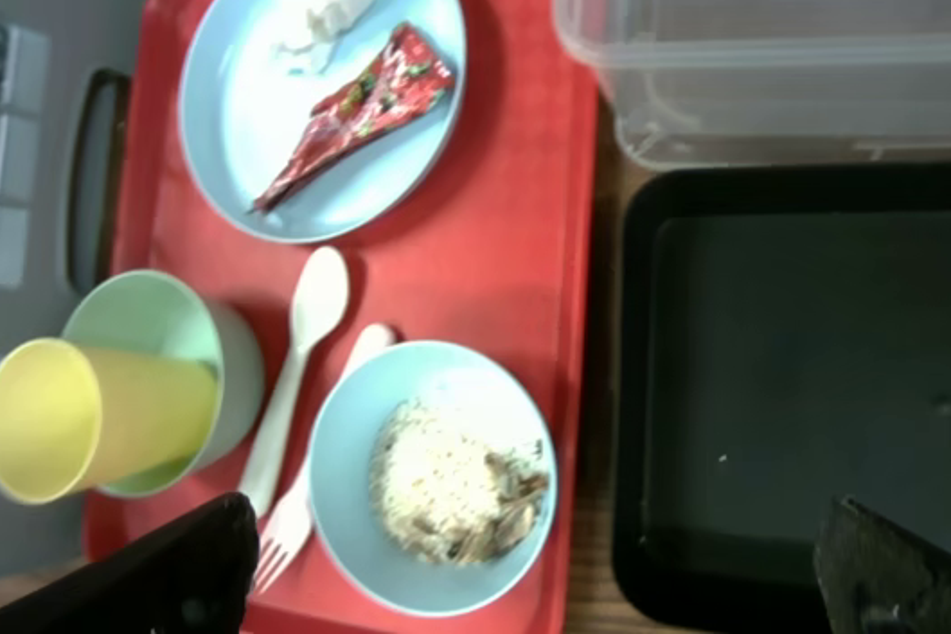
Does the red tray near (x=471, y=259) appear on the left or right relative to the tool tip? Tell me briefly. Left, that's it.
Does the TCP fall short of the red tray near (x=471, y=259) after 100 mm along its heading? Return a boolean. True
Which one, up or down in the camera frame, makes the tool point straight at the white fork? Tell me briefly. Down, as the camera sees it.
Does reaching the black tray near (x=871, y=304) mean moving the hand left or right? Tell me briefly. Going by the photo, right.
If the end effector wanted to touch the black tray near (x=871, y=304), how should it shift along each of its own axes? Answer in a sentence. Move the gripper 145 mm right, 32 mm down and 159 mm forward.
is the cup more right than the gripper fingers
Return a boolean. False
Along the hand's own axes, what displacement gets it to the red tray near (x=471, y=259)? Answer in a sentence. The hand-frame displacement from the fingertips to the red tray near (x=471, y=259) is 35 mm left, 32 mm down and 217 mm forward.
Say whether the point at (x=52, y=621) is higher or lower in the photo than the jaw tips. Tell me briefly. In the photo, the point at (x=52, y=621) appears lower than the jaw tips.
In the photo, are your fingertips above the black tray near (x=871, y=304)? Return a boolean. False.
